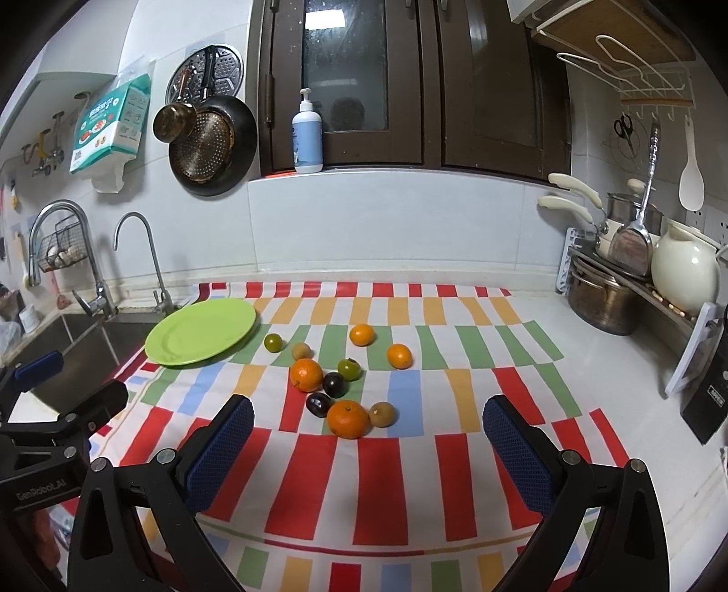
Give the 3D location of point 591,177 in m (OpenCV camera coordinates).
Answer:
(0.531, -0.324, 0.449)

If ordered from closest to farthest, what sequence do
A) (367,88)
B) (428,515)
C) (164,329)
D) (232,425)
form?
(232,425) → (428,515) → (164,329) → (367,88)

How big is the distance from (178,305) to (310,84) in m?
0.603

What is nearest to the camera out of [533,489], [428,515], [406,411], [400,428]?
[533,489]

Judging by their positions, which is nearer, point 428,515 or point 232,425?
point 232,425

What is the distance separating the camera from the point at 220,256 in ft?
1.906

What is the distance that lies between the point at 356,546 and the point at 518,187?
0.649 m

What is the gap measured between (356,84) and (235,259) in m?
0.490

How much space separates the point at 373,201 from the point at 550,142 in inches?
19.01

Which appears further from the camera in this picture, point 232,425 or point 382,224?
point 382,224

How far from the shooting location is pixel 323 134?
51.8 centimetres

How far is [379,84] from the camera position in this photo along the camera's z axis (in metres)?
0.467

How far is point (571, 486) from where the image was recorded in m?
0.048

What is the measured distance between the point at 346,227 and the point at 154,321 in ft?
1.647

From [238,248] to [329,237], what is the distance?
213mm

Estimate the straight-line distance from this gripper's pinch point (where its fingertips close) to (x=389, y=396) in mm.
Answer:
204

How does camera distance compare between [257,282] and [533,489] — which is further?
[257,282]

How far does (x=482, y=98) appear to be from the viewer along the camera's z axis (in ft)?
1.503

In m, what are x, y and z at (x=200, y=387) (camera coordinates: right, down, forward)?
(-0.229, 0.101, 0.324)

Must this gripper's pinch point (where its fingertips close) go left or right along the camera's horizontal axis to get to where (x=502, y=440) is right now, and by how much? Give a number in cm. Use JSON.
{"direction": "right", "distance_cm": 4.7}

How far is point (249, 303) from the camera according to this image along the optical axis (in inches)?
19.76

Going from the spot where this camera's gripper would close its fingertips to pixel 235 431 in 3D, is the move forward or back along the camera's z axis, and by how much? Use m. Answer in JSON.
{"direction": "back", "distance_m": 0.042}

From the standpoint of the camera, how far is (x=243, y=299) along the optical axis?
0.571 metres

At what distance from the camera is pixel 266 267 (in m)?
0.595

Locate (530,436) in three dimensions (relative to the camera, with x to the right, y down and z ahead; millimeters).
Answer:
(52, 39, 73)

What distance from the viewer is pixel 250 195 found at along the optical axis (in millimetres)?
515

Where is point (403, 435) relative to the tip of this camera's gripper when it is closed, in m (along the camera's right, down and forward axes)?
(0.036, 0.090, 0.142)
